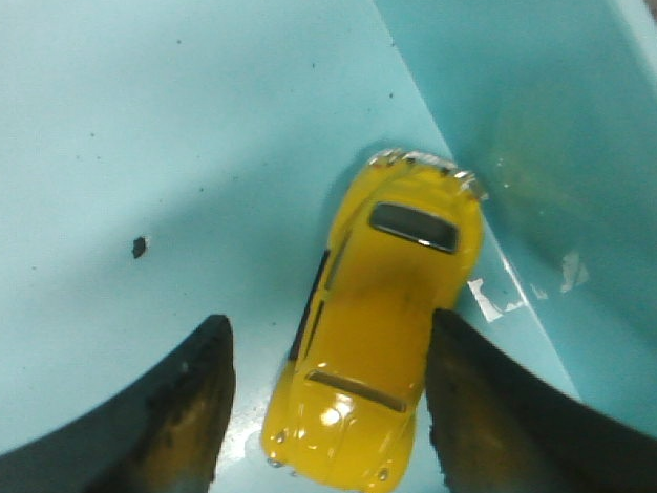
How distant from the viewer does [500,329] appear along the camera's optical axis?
0.18 m

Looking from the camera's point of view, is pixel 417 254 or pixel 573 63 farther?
pixel 417 254

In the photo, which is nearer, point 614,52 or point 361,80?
point 614,52

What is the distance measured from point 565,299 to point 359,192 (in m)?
0.07

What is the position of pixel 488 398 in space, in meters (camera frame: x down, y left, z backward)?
(0.024, -0.025, -0.083)

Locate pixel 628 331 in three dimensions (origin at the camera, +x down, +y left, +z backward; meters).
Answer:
(0.023, -0.080, -0.140)

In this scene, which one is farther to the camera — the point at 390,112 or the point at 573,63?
the point at 390,112

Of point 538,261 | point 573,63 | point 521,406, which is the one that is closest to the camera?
point 521,406

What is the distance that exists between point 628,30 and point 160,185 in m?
0.14

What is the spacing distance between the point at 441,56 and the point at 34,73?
0.446 feet

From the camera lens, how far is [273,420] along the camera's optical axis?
15.0 centimetres

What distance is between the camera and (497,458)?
7.8 centimetres

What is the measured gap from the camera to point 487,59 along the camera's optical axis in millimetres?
137

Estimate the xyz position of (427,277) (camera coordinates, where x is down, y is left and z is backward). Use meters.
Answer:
(0.009, -0.027, -0.144)

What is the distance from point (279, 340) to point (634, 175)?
0.387ft

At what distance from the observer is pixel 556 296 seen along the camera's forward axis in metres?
0.17

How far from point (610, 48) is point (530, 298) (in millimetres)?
101

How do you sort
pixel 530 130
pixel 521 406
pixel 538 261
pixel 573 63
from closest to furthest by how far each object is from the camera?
pixel 521 406 < pixel 573 63 < pixel 530 130 < pixel 538 261

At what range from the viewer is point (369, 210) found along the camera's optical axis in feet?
0.48

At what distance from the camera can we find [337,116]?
178 mm

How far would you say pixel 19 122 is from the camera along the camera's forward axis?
0.578ft

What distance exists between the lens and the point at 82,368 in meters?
0.18
